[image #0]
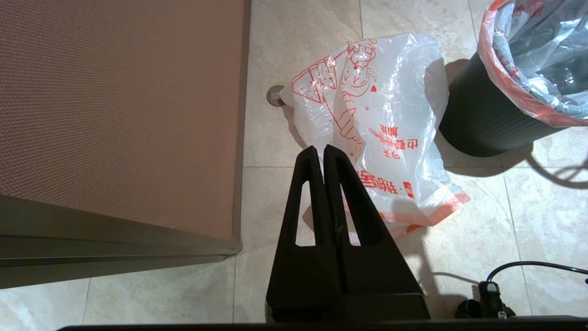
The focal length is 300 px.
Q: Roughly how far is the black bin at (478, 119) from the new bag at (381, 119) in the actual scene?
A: That's roughly 7.3 in.
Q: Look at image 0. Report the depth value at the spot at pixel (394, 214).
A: About 20.0 in from the camera.
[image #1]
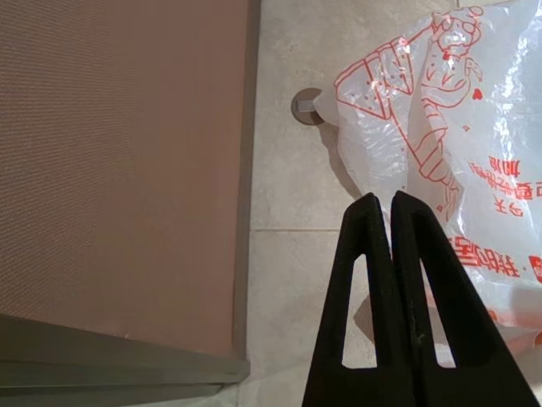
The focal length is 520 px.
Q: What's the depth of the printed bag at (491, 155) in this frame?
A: It's roughly 23.7 in from the lens.
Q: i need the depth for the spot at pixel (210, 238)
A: 20.8 in.
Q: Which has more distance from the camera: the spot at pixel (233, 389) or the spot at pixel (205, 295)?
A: My answer is the spot at pixel (233, 389).
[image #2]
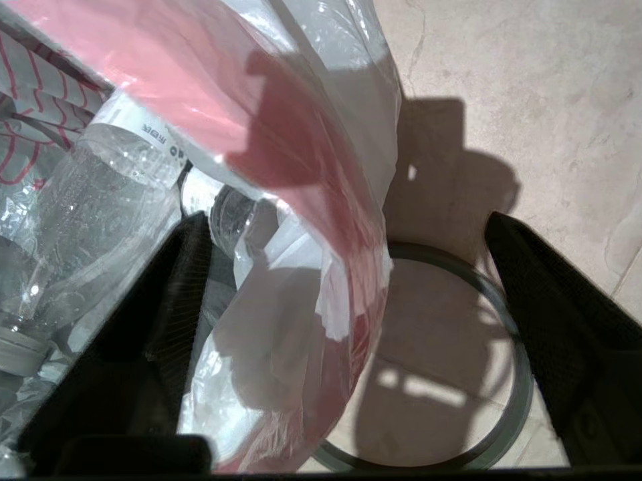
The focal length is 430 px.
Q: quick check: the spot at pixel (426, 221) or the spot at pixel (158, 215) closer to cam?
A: That would be the spot at pixel (158, 215).
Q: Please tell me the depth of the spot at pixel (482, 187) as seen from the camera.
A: Estimated at 14.9 in.
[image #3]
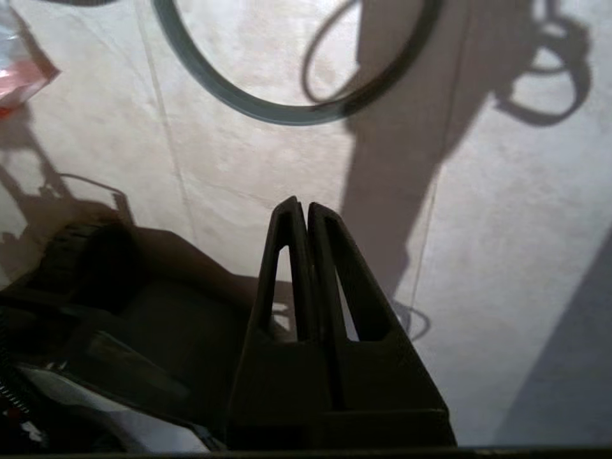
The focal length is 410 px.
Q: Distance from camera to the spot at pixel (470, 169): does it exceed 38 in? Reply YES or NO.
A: NO
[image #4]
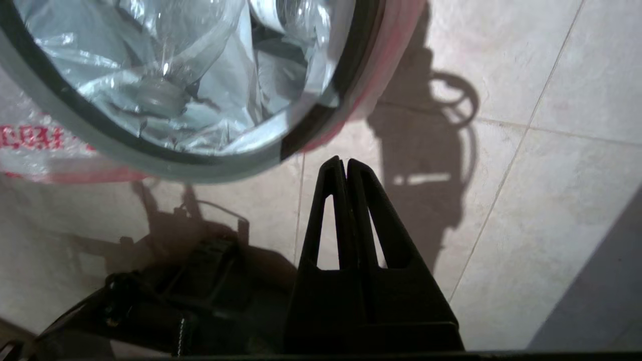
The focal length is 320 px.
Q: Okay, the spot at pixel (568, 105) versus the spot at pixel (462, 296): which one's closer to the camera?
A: The spot at pixel (568, 105) is closer to the camera.
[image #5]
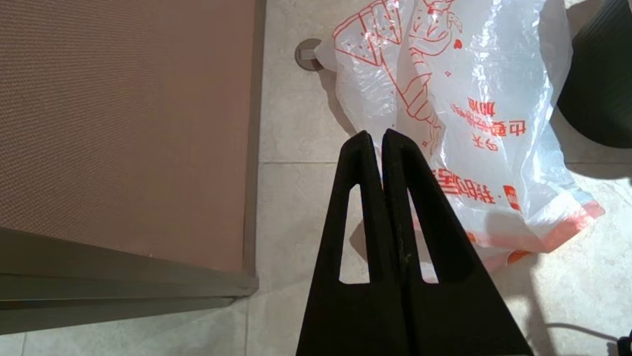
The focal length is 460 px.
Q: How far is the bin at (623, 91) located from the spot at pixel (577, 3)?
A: About 12.0 in, straight-line.
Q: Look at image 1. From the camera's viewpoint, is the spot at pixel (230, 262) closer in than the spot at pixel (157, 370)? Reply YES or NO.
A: NO
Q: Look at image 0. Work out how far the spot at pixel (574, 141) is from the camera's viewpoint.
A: About 28.3 in.
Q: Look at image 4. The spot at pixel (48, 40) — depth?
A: Maybe 8.9 in.
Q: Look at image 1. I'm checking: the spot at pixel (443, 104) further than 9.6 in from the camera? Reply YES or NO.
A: YES
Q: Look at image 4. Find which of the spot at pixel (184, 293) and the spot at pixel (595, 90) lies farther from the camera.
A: I'd go with the spot at pixel (184, 293).
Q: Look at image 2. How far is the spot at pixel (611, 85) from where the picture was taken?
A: It's roughly 13.2 in from the lens.
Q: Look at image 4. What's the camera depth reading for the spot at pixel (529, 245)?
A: Looks like 20.8 in.
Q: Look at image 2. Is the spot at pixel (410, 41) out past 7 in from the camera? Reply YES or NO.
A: YES
